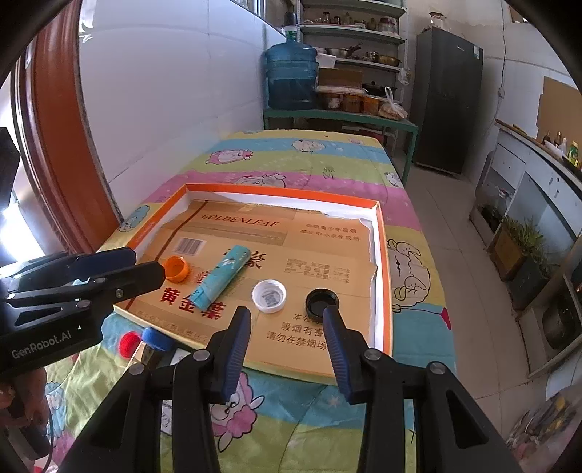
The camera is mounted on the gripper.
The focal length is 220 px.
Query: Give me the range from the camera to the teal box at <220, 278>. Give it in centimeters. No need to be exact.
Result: 21 cm, roughly.
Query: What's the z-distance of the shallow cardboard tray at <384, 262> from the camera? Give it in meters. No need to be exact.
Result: 0.21 m from the camera.
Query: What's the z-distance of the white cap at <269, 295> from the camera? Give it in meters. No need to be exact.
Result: Depth: 0.21 m.
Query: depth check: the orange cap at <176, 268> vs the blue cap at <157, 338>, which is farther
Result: The orange cap sits farther back.
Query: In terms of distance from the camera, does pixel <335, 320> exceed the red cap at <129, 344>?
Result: no
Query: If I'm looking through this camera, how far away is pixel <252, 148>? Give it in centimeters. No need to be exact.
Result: About 53 cm.
